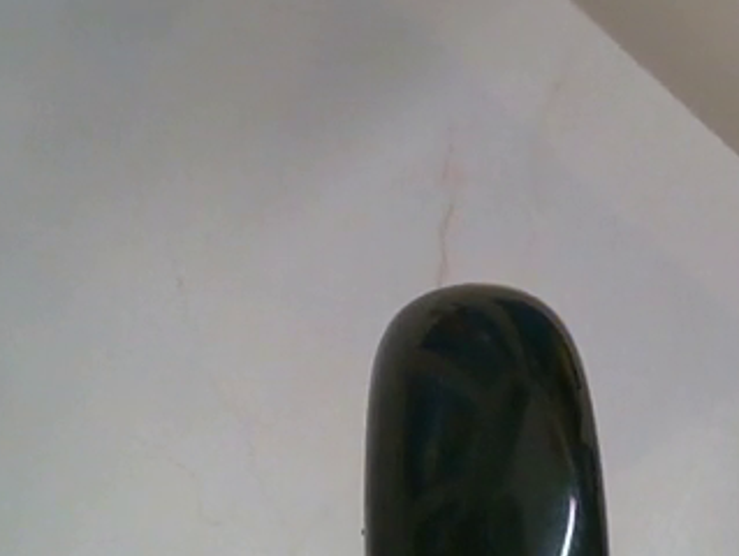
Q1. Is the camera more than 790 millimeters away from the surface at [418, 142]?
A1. no

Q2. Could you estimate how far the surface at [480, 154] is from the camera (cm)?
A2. Approximately 39.3 centimeters.

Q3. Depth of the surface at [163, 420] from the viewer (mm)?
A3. I'd estimate 253 millimeters.

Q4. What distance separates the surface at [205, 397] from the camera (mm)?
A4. Maybe 263 millimeters.

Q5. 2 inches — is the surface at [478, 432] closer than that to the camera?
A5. no

